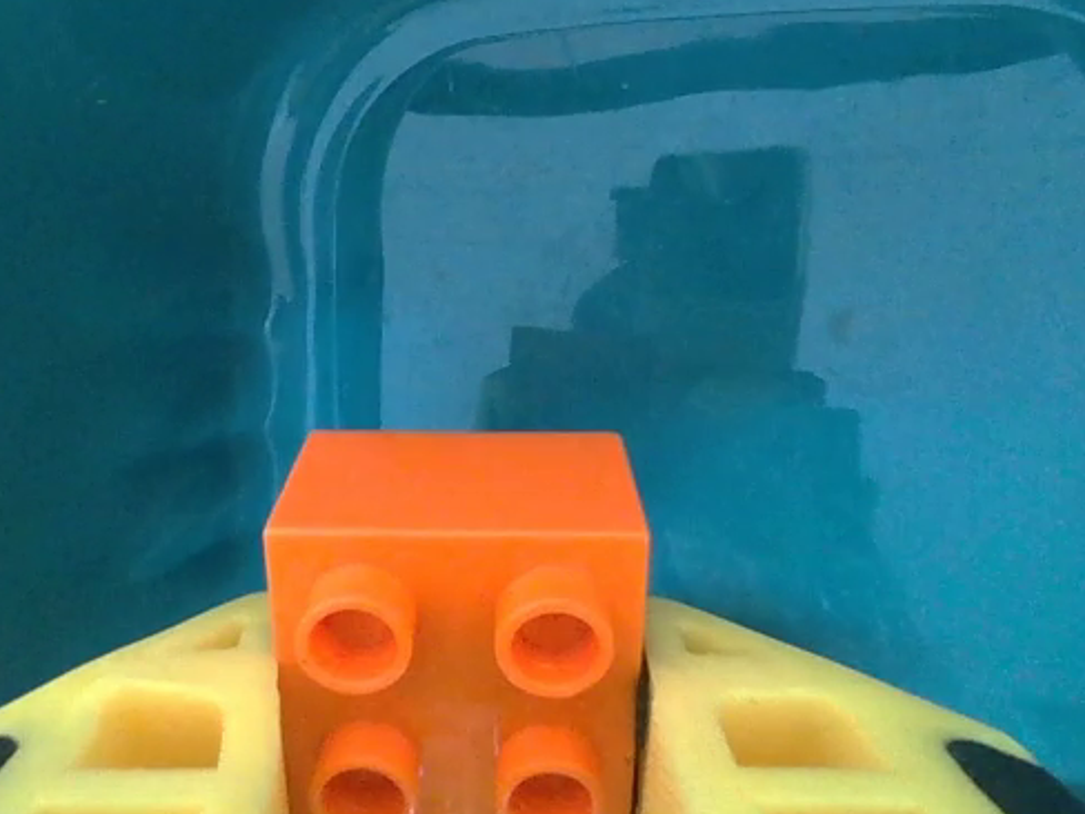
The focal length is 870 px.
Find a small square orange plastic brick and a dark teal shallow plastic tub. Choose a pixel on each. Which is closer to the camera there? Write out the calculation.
Small square orange plastic brick: at (456, 534), depth: about 7.0 cm
Dark teal shallow plastic tub: at (70, 234), depth: about 9.5 cm
Comparison: 7.0 < 9.5
Answer: small square orange plastic brick
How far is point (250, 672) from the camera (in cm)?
7.3
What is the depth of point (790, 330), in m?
0.120
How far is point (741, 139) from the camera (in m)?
0.118
